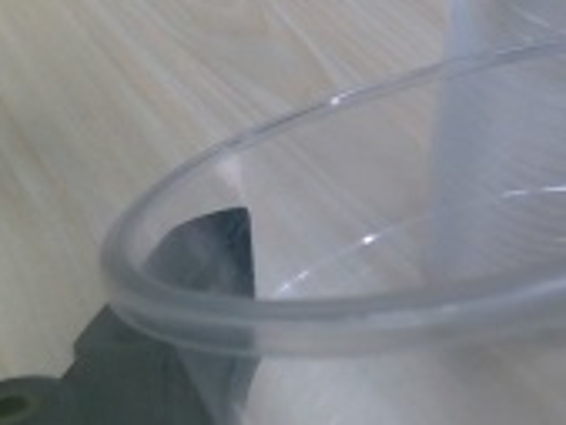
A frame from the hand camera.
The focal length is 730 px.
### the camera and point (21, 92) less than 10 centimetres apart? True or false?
False

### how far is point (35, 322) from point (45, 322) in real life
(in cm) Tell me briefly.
distance from point (45, 322) to point (35, 322) is roughly 0.3 centimetres

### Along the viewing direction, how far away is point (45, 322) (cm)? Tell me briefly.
Point (45, 322) lies at roughly 23.2 centimetres from the camera.

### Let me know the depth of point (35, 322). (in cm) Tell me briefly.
Looking through the camera, point (35, 322) is about 23.3 centimetres away.

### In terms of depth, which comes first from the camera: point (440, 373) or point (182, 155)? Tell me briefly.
For point (440, 373) versus point (182, 155), closer to the camera is point (440, 373).

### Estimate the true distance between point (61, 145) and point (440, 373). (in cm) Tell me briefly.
Measured in 3D, the distance from point (61, 145) to point (440, 373) is 24.7 centimetres.

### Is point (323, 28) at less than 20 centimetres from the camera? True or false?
False

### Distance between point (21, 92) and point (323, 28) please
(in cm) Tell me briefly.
The Euclidean distance from point (21, 92) to point (323, 28) measures 12.7 centimetres.

